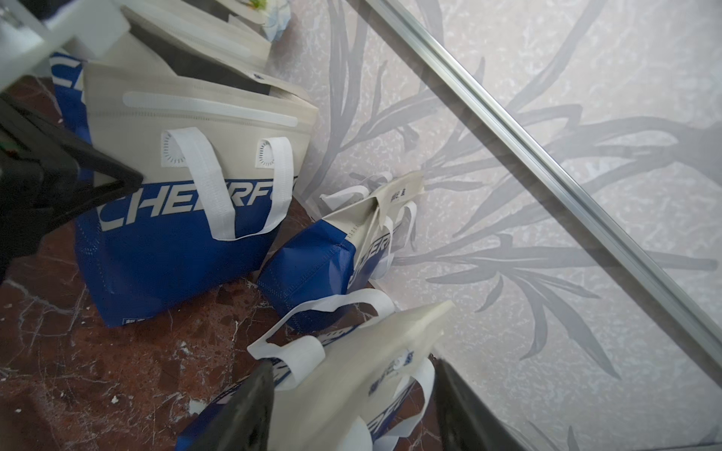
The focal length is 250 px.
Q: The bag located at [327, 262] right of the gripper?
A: Nope.
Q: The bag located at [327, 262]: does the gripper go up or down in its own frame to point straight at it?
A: Go down.
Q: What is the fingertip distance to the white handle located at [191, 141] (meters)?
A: The gap is 0.211 meters.
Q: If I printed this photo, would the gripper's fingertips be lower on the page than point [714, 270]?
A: Yep.
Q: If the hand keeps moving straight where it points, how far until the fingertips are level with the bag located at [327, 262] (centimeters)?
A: 23.4 centimeters along the approach axis.
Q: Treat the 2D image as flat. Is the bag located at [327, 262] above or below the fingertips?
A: In the 2D image, the bag located at [327, 262] is above the fingertips.
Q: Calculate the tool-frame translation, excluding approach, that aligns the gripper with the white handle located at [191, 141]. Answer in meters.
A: Move 0.135 meters left and 0.053 meters up.
